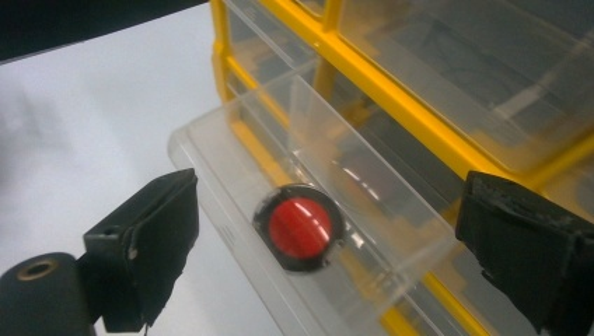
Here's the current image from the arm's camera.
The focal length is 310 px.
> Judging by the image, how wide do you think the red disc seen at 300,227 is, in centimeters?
About 4.0 cm
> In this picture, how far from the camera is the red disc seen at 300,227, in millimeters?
About 198 mm
